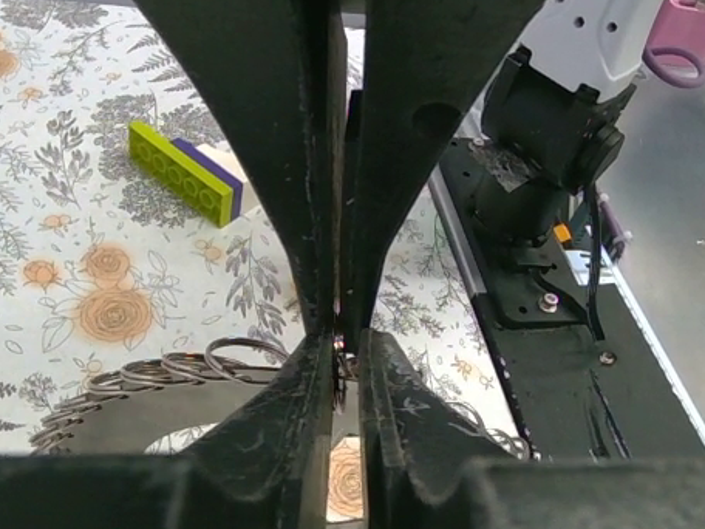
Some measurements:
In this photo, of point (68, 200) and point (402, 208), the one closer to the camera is point (402, 208).
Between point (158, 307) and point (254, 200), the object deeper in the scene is point (254, 200).
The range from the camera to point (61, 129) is 0.502 m.
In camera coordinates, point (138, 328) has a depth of 0.398 m.
